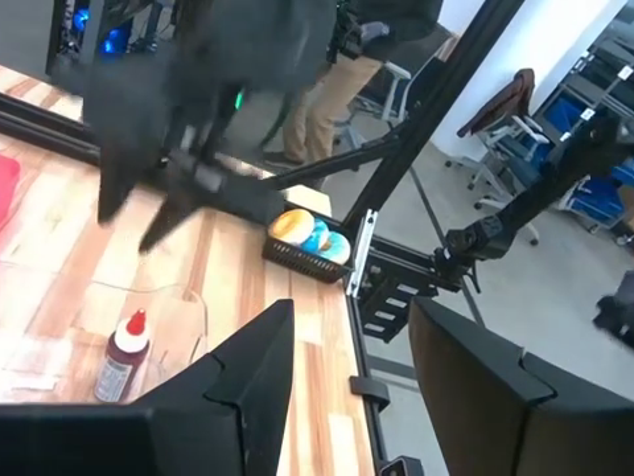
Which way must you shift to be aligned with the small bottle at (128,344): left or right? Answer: left
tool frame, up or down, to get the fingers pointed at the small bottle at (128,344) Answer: down
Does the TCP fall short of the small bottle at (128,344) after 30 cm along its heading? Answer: nope
